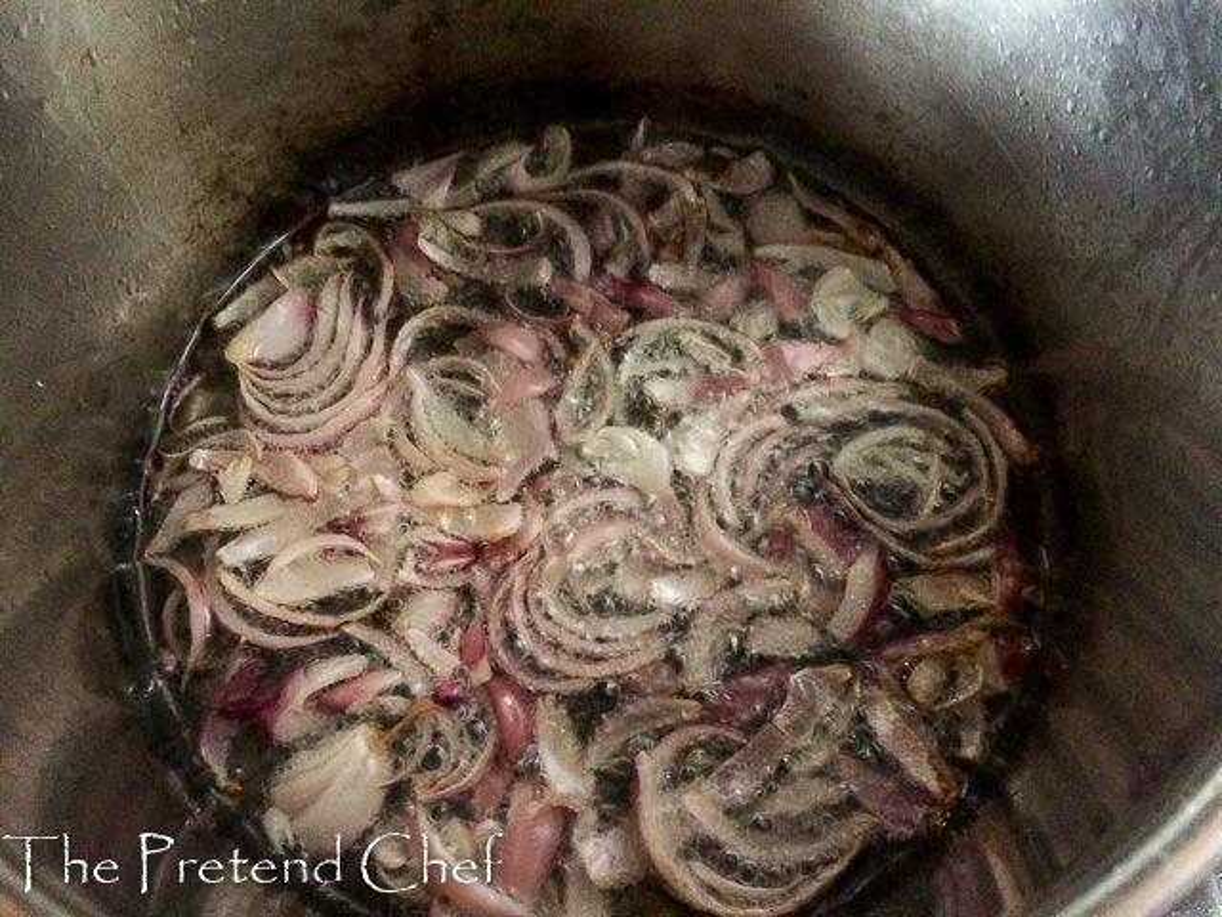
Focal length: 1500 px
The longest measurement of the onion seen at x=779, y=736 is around four centimetres.
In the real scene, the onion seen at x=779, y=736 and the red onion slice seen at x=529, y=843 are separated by six centimetres, point to point.
